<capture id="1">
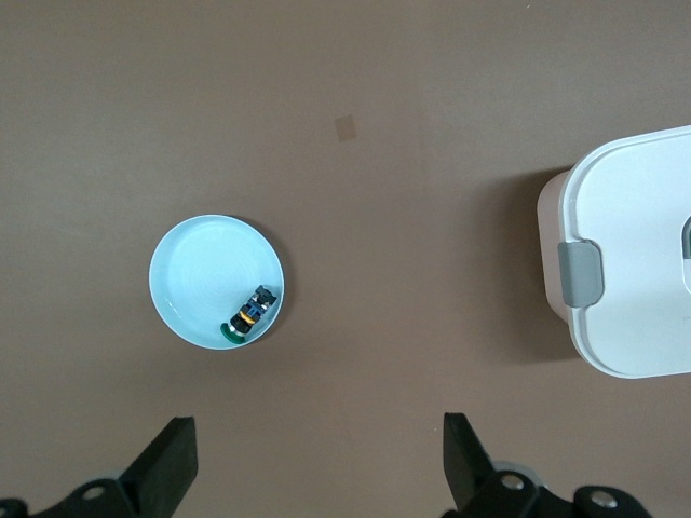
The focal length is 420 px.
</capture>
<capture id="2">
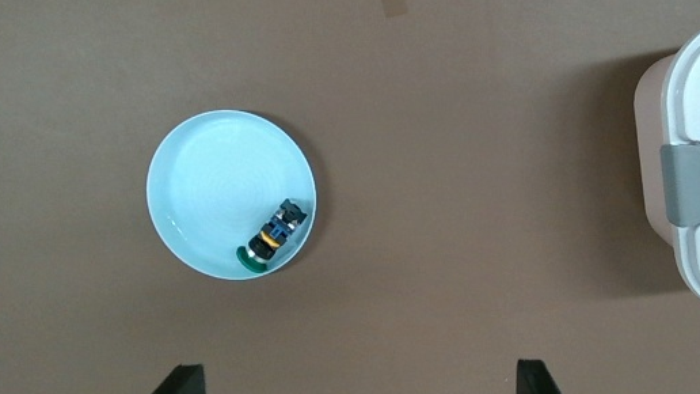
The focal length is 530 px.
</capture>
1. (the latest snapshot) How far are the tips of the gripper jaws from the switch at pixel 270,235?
39.9 cm
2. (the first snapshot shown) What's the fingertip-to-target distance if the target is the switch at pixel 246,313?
39.9 cm
